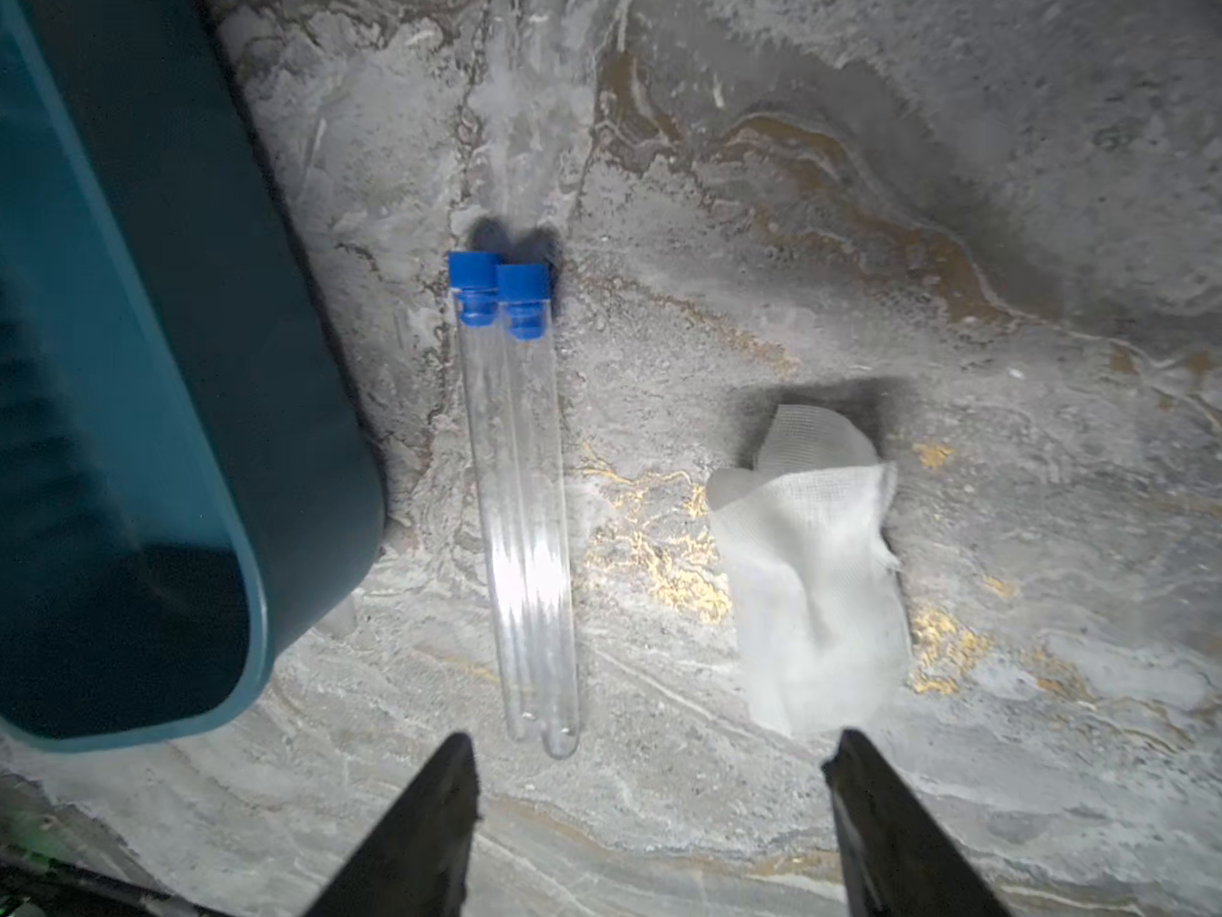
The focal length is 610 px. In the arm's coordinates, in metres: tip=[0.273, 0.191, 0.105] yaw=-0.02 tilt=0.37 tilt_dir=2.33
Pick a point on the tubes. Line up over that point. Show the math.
Tubes: at (521, 503)
Spot straight below the gripper: (732, 577)
Offset right in the picture ≈ -0.074 m
Offset up in the picture ≈ 0.004 m
Picture right, in the arm's axes = (cos(yaw), sin(yaw)) = (cos(-0.02), sin(-0.02)) = (1.000, -0.020)
Picture up, in the arm's axes = (-sin(yaw), cos(yaw)) = (0.020, 1.000)
Move = offset right · picture right + offset up · picture up = -0.074 · (1.000, -0.020) + 0.004 · (0.020, 1.000) = (-0.074, 0.005) m
Goal = tip + move = (0.273, 0.191) + (-0.074, 0.005) = (0.199, 0.196) m
Distance to move = √((-0.074)² + 0.005²) = 0.074 m
Lined up already (within 0.02 m)? 0.074 ≥ 0.02, so no
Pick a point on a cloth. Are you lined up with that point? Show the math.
Cloth: at (815, 587)
Spot straight below the gripper: (732, 577)
Offset right in the picture ≈ 0.021 m
Offset up in the picture ≈ -0.002 m
Picture right, in the arm's axes = (cos(yaw), sin(yaw)) = (cos(-0.02), sin(-0.02)) = (1.000, -0.020)
Picture up, in the arm's axes = (-sin(yaw), cos(yaw)) = (0.020, 1.000)
Move = offset right · picture right + offset up · picture up = 0.021 · (1.000, -0.020) + (-0.002) · (0.020, 1.000) = (0.021, -0.002) m
Goal = tip + move = (0.273, 0.191) + (0.021, -0.002) = (0.294, 0.189) m
Distance to move = √(0.021² + (-0.002)²) = 0.021 m
Lined up (within 0.02 m)? 0.021 ≥ 0.02, so no
